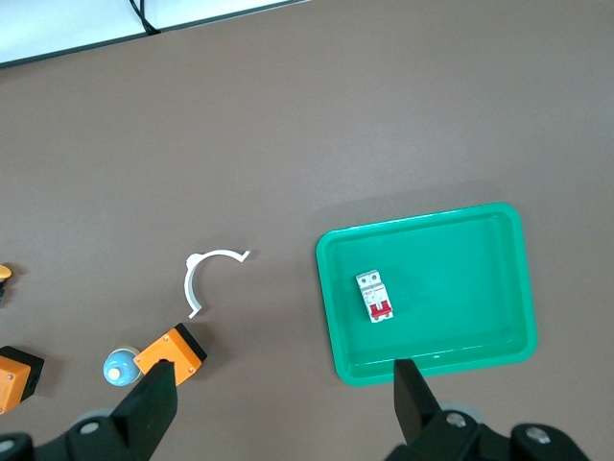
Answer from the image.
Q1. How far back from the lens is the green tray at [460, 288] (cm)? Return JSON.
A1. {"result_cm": 62.5}

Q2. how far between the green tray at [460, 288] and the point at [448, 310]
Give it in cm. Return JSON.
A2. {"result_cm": 4.3}

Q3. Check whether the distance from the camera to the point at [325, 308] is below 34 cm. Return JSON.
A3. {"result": false}

